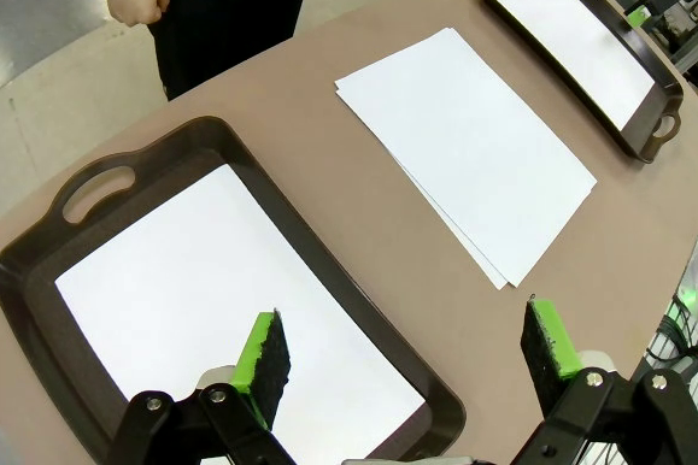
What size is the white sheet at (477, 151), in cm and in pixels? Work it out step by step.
True size ≈ 29.9 cm
Endpoints: (386, 57), (556, 234)
Apparent size = √((556 - 386)² + (234 - 57)²) = 245 px
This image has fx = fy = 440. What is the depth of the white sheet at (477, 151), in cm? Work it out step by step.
Depth = focal length × true size / apparent size = 440 × 29.9 / 245 = 53.7 cm
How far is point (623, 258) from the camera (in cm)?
51.1
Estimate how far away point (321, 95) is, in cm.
47.7
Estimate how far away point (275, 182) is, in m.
0.422
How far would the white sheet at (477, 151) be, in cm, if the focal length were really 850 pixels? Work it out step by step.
Depth = focal length × true size / apparent size = 850 × 29.9 / 245 = 103.7 cm
